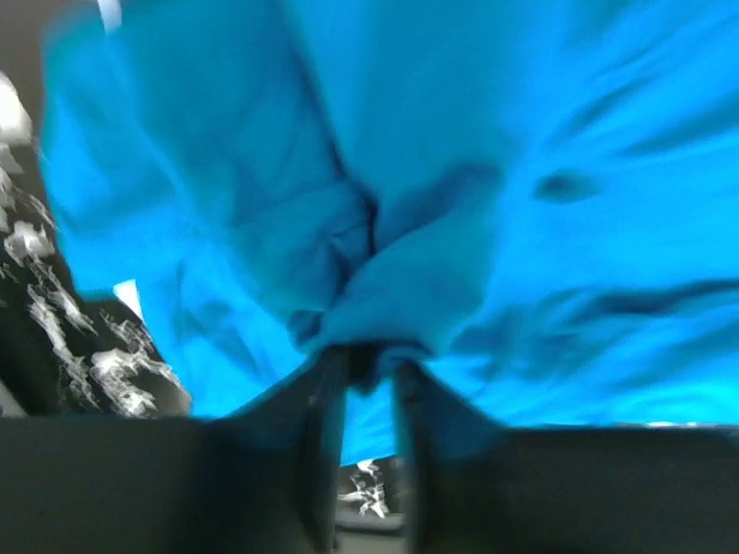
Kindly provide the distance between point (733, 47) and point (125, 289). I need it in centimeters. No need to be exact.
23 cm.

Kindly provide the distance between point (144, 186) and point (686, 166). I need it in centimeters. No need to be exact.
17 cm.

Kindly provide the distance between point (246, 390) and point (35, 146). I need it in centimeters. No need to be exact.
12 cm.

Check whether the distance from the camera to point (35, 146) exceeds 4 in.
Yep.

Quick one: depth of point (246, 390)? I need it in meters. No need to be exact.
0.20 m.

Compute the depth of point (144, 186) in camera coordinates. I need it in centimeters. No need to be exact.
15 cm.

